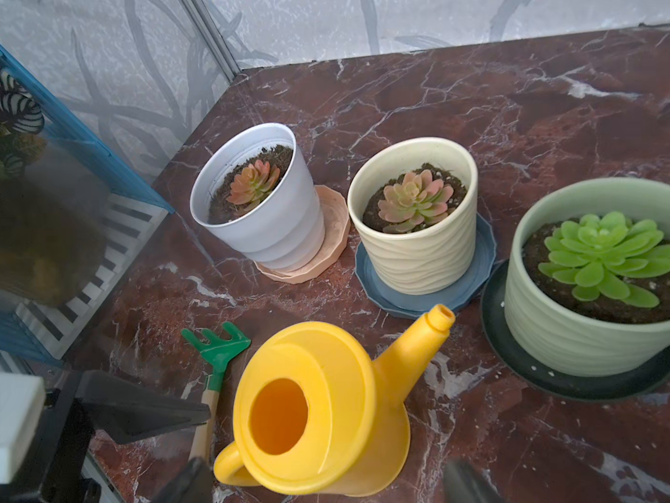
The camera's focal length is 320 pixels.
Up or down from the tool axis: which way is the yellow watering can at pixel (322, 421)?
down
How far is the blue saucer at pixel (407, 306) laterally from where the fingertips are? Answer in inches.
3.1 right
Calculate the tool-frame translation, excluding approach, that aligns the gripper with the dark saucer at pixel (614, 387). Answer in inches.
7.9 right / 2.8 down
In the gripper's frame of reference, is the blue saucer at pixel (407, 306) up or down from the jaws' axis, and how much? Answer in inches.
2.7 down
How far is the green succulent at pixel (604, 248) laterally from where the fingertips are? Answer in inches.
6.7 right
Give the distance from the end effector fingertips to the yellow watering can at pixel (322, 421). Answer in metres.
0.086
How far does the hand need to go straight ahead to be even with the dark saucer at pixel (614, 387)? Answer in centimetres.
11.2
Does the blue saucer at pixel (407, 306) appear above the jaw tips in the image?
yes
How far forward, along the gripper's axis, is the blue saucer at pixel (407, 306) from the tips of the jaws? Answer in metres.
0.214
